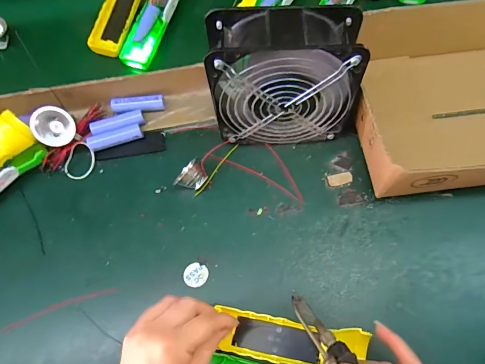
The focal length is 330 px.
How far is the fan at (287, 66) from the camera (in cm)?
36.0
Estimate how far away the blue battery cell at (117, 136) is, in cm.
41.6
